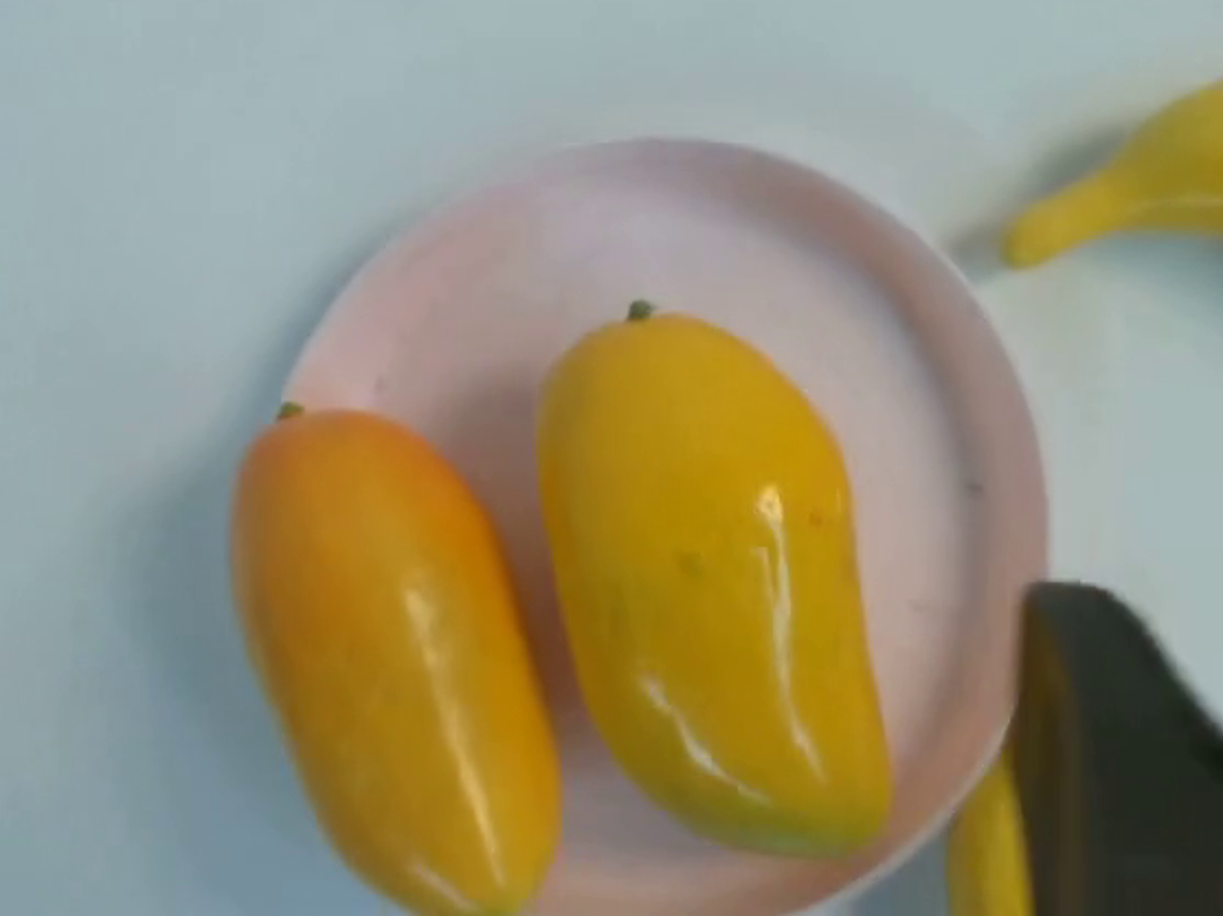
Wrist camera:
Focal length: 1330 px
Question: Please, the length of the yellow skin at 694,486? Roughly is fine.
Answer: 11 centimetres

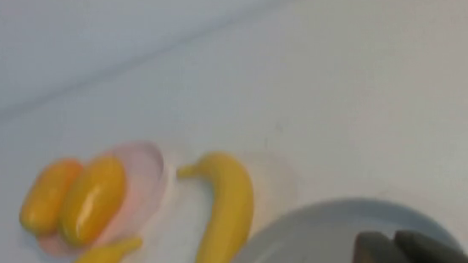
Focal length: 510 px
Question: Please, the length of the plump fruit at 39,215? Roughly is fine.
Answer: 9 centimetres

